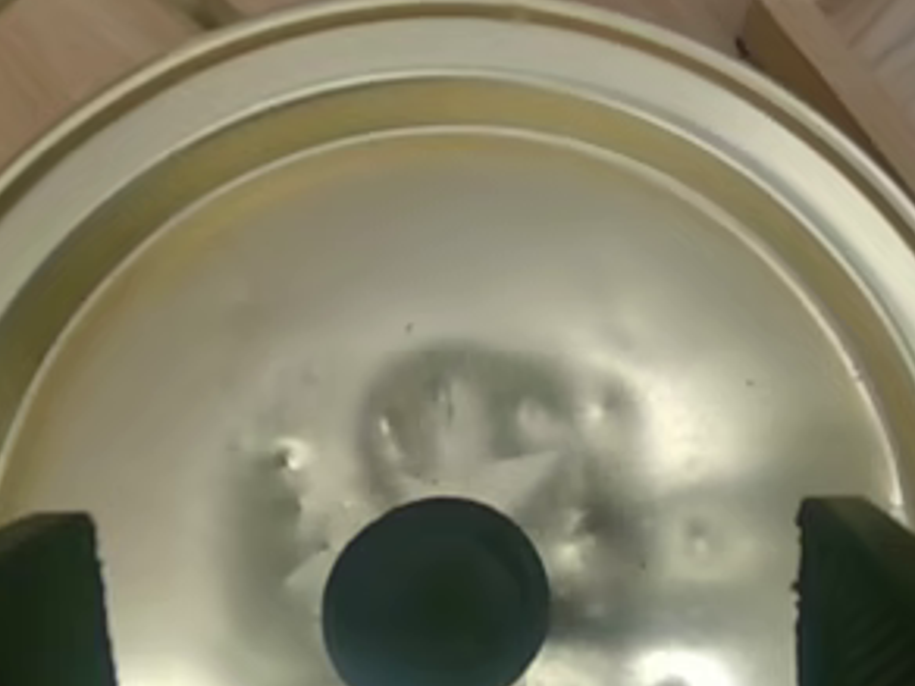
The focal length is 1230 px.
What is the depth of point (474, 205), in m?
0.18
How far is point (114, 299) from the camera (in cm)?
17.6
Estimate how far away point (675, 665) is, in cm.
16.5
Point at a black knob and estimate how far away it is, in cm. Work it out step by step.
Location: (437, 606)
Edge pixels: (324, 643), (544, 570)
Size in pixels = √((544 − 324)² + (643 − 570)²) = 232 px
Actual size ≈ 2.9 cm
Depth = focal length × actual size / size in pixels = 1230 × 2.9 / 232 = 15.4 cm
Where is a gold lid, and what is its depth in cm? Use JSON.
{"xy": [603, 336], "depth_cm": 17.3}
